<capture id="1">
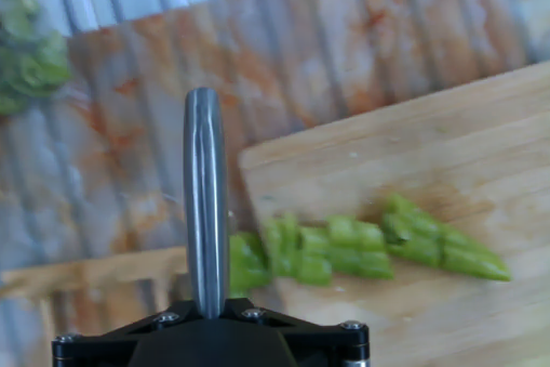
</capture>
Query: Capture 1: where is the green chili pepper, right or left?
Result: right
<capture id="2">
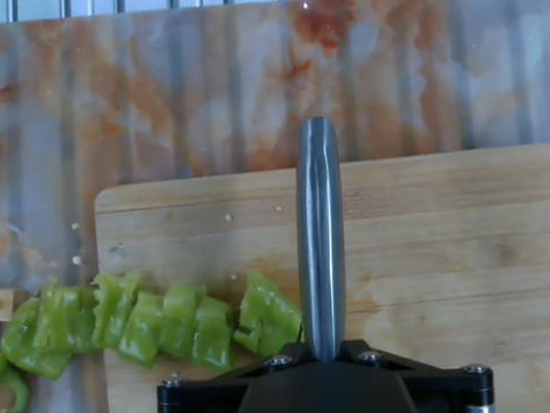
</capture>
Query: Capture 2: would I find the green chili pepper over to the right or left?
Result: left
